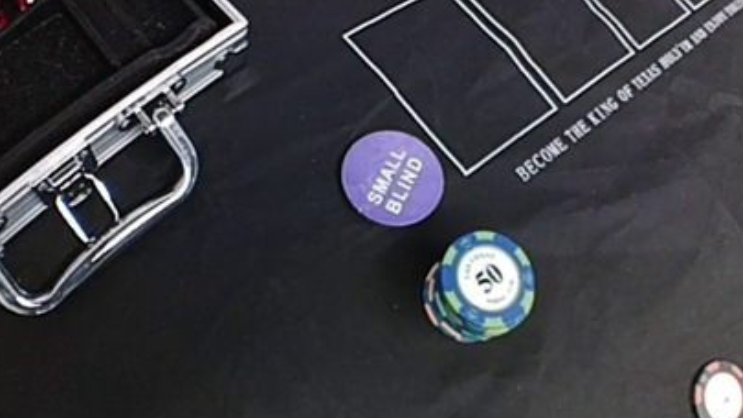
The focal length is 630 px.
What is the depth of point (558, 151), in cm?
31.3
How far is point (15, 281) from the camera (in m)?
0.212
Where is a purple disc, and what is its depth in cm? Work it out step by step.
Position in the image: (395, 178)
Edge pixels: (342, 178), (443, 178)
Apparent size = 443 − 342 = 101 px
Actual size ≈ 4.6 cm
Depth = focal length × actual size / apparent size = 630 × 4.6 / 101 = 28.7 cm
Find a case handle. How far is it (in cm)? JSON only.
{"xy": [129, 228], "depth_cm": 23.8}
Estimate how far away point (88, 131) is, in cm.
22.0
